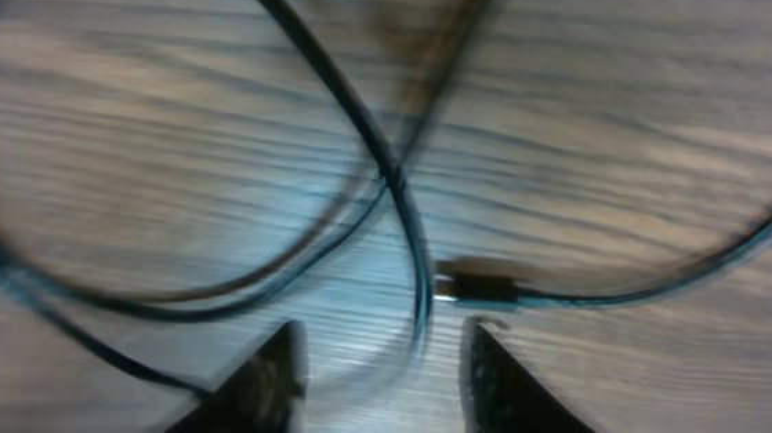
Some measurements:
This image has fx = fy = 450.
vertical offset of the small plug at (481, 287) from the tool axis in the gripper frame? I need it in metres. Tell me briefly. Go 0.030 metres down.
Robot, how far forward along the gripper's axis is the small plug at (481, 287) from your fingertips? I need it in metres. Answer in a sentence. Counting only the direction the gripper points, the small plug at (481, 287) is ahead of the jaw tips by 0.056 metres.
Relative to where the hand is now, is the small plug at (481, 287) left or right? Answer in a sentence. To bring the tool in line with the small plug at (481, 287), nudge it right.
